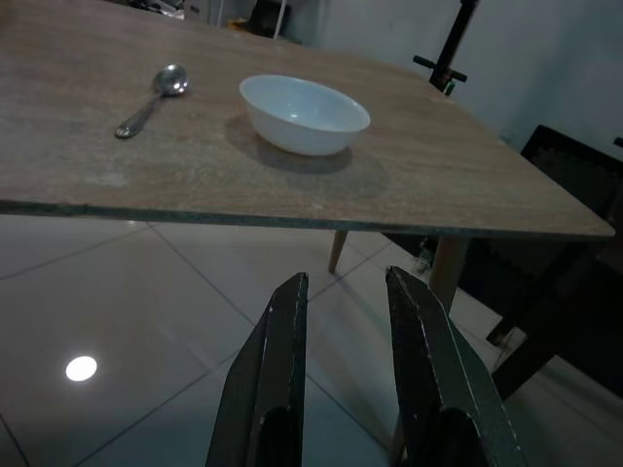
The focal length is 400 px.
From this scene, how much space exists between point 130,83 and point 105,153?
17.1 cm

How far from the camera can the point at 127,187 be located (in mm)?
295

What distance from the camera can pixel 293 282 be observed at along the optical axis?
4.04 inches

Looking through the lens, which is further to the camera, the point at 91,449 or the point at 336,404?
the point at 336,404

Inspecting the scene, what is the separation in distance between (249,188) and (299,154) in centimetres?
10.0

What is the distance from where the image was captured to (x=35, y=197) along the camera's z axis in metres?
0.260

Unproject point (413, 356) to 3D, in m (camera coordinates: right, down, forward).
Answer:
(0.019, 0.024, 0.081)

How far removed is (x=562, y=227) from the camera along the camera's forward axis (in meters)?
0.471

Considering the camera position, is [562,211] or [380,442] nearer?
[562,211]

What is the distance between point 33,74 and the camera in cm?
40.2

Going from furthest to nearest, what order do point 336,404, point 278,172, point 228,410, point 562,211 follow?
point 336,404, point 562,211, point 278,172, point 228,410

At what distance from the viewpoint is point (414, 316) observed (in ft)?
0.282

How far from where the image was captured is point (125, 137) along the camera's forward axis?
1.151ft

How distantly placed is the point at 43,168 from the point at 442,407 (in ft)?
1.040

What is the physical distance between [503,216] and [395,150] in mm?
152

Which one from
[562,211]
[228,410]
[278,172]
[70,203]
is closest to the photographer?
[228,410]

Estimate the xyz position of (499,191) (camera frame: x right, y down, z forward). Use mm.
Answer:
(224, -58, 503)

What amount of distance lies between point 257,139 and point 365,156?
127mm

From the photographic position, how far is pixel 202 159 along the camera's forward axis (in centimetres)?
36.0

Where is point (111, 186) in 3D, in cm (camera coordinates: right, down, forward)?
(-15.1, -3.7, 29.1)

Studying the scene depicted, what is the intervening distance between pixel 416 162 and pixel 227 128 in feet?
0.749

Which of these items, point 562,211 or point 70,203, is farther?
point 562,211

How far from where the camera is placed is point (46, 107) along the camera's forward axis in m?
0.357
